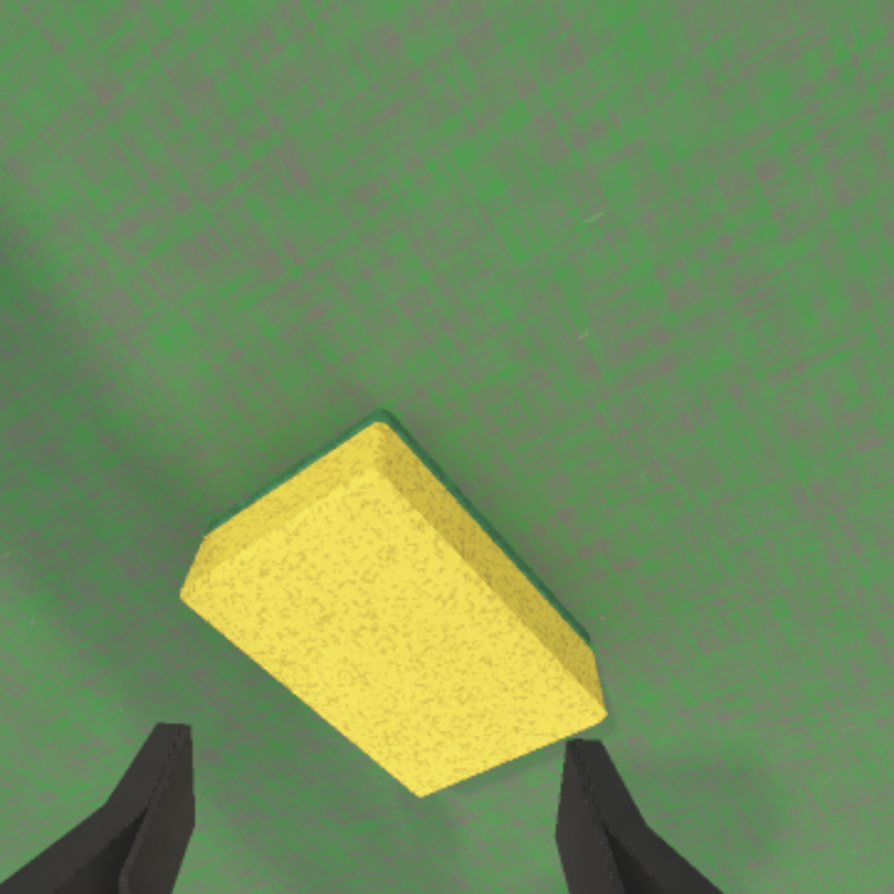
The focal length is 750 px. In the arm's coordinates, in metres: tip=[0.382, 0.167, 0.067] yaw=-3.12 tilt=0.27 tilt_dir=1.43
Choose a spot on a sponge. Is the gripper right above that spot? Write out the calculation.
Sponge: pixel (396, 611)
Where the gripper would land: (394, 586)
Gap right in the image ~ 0.001 m
Gap up in the image ~ -0.008 m
Image right, in the arm's axes = (cos(yaw), sin(yaw)) = (cos(-3.12), sin(-3.12)) = (-1.000, -0.022)
Image up, in the arm's axes = (-sin(yaw), cos(yaw)) = (0.022, -1.000)
Move = gap right * image right + gap up * image up = 0.001 * (-1.000, -0.022) + (-0.008) * (0.022, -1.000) = (-0.001, 0.008) m
Target = tip + move = (0.382, 0.167) + (-0.001, 0.008) = (0.381, 0.175) m
Length of the move = sqrt((-0.001)**2 + 0.008**2) = 0.008 m
Lined up (within 0.02 m)? 0.008 < 0.02, so yes
